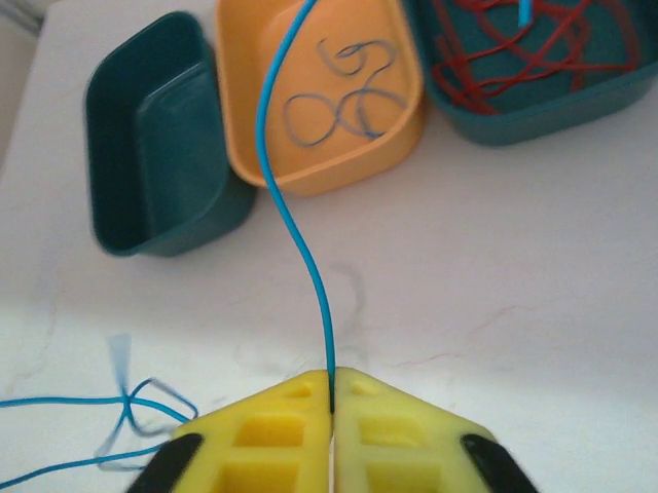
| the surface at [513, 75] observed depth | 32 centimeters |
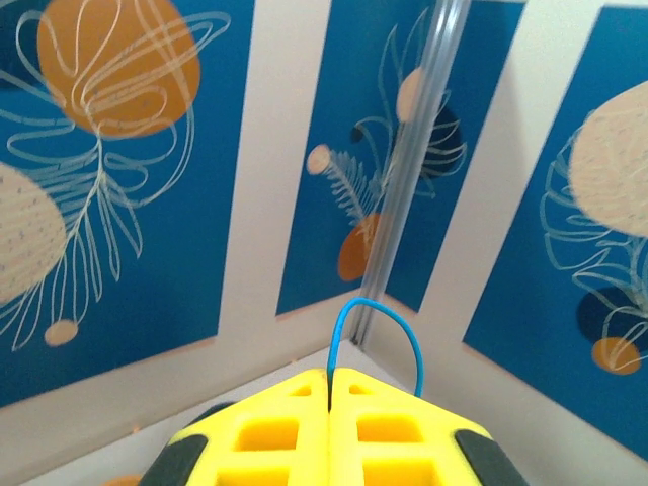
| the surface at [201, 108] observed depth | 50 centimeters |
